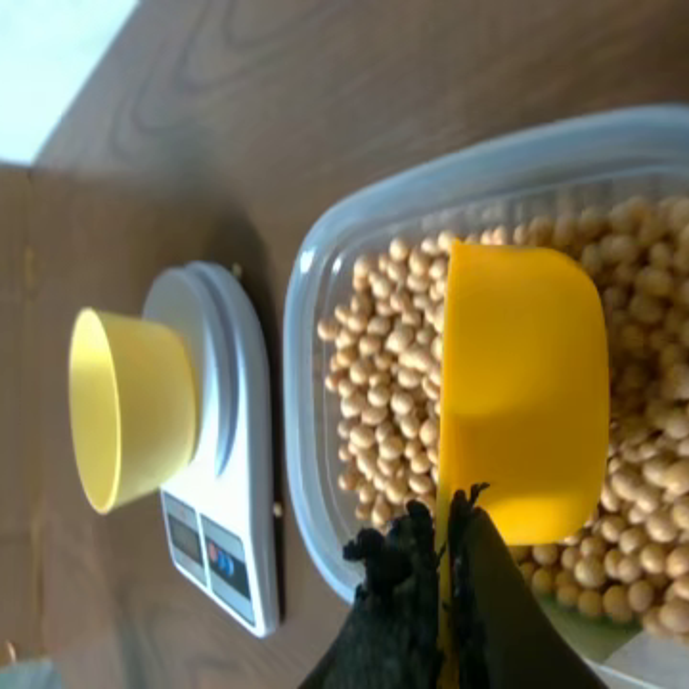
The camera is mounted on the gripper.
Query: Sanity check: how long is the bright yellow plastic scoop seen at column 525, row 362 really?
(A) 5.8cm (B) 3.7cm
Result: A
